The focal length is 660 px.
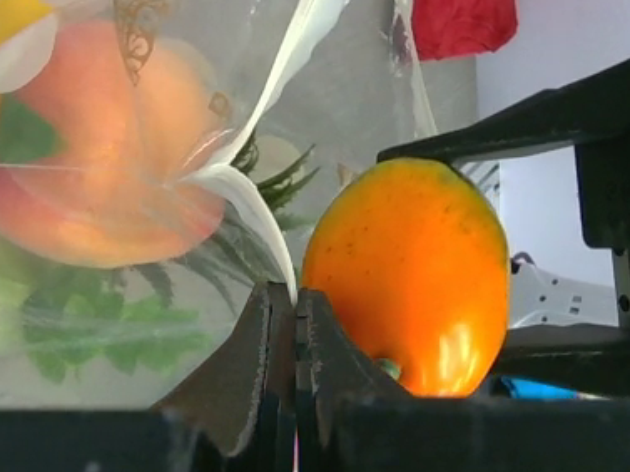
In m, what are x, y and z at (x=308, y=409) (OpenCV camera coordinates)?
(-0.001, 0.020, 0.078)

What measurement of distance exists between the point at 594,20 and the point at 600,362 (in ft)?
2.291

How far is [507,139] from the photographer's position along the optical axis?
19.9 cm

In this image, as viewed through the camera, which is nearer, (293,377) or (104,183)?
(293,377)

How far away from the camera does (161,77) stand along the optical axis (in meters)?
0.161

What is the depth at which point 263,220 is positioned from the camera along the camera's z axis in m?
0.140

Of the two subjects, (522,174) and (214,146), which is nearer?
(214,146)

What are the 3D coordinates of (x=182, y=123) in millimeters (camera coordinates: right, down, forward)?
(-31, -27, 154)

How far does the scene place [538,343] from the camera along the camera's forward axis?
19.8 centimetres

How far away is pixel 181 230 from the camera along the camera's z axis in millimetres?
158

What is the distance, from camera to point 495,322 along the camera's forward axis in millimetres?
173

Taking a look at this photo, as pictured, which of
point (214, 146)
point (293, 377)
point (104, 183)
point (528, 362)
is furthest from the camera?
point (528, 362)

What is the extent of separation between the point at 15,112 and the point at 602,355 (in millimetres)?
174

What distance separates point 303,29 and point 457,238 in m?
0.065

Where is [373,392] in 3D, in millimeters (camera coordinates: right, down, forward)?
(7, 20, 85)

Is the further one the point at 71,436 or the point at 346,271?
the point at 346,271

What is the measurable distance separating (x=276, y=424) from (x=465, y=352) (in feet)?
0.321

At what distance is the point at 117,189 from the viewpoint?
0.162 metres

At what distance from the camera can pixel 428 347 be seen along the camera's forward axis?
0.524ft

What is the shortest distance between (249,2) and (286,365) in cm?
10.2

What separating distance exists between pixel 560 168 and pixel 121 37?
81.7cm

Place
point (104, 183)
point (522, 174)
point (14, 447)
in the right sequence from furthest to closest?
point (522, 174) → point (104, 183) → point (14, 447)

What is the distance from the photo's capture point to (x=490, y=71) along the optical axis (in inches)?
34.33
